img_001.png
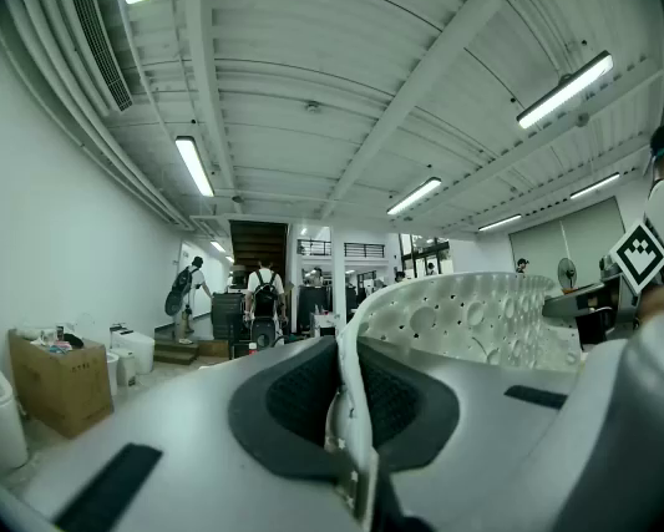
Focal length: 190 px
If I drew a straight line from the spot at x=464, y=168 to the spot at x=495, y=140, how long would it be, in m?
0.66
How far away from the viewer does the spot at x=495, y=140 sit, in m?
1.53
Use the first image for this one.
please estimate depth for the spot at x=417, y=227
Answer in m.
4.63
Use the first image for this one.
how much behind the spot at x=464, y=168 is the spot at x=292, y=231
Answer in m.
1.79
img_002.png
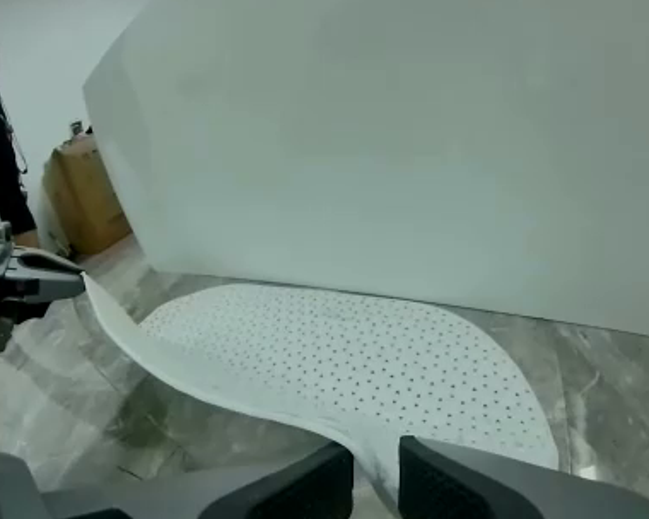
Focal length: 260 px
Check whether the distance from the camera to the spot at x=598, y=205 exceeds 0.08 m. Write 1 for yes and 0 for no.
1
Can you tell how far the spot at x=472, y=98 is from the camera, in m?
0.22
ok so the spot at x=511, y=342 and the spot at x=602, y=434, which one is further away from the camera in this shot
spot at x=511, y=342
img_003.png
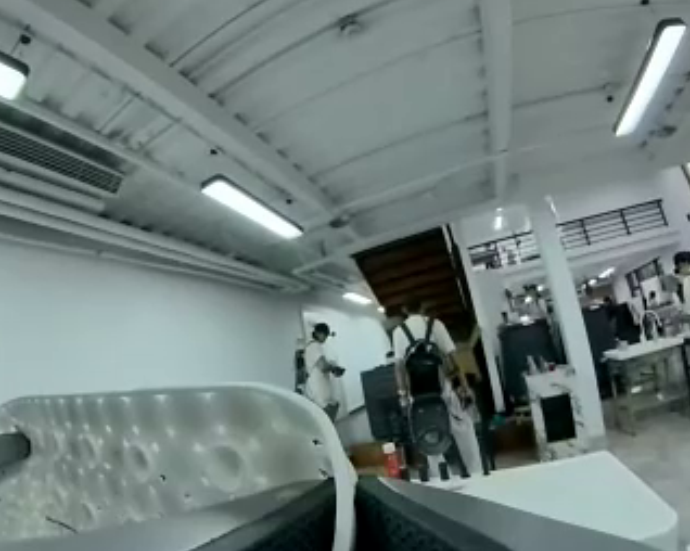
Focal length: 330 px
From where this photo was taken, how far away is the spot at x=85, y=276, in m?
2.29
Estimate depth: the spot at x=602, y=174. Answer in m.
2.95
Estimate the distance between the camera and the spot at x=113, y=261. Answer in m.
2.57
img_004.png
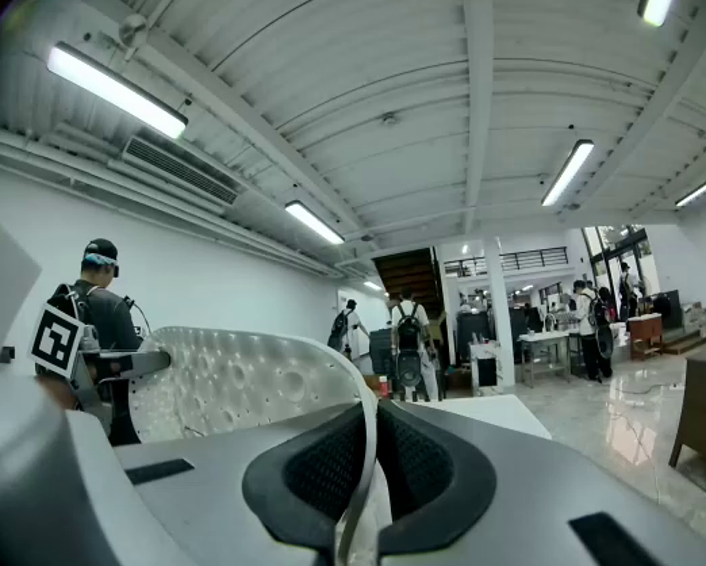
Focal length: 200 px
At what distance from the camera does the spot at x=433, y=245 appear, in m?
3.48
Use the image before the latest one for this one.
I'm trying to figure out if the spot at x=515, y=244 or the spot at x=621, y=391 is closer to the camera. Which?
spot at x=621, y=391
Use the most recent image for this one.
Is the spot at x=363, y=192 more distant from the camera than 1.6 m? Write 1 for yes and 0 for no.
1
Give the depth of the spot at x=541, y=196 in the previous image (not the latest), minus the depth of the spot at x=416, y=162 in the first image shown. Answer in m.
0.98
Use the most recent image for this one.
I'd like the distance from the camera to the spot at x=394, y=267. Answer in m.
4.40
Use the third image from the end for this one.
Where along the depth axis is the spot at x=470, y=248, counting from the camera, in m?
0.29
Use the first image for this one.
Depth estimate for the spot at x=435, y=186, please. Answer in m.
2.21
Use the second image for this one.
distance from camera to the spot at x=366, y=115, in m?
0.29
